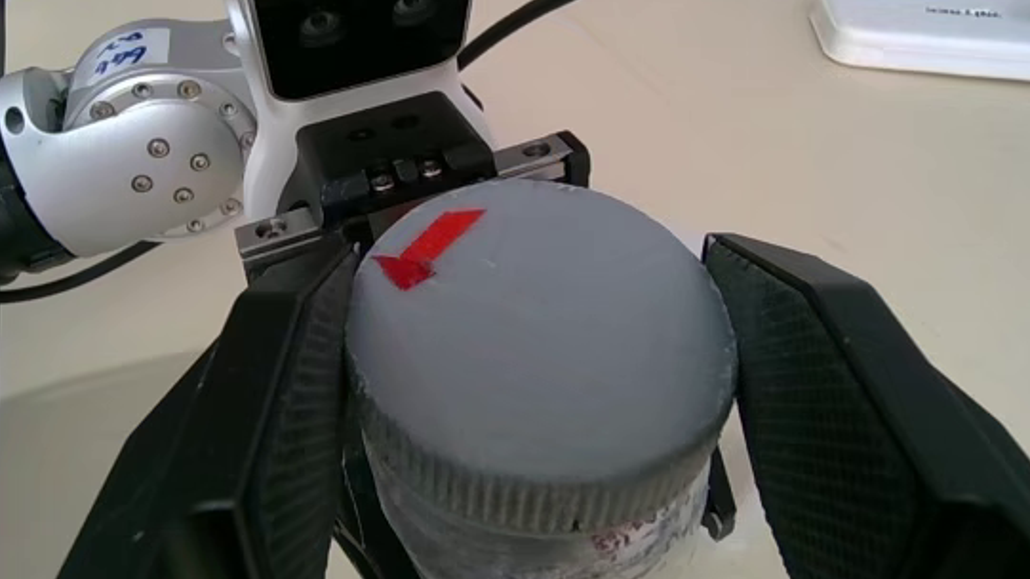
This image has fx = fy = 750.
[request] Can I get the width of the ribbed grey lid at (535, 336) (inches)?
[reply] That'd be about 1.8 in.
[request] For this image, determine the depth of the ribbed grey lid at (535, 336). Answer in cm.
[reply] About 9.0 cm from the camera.
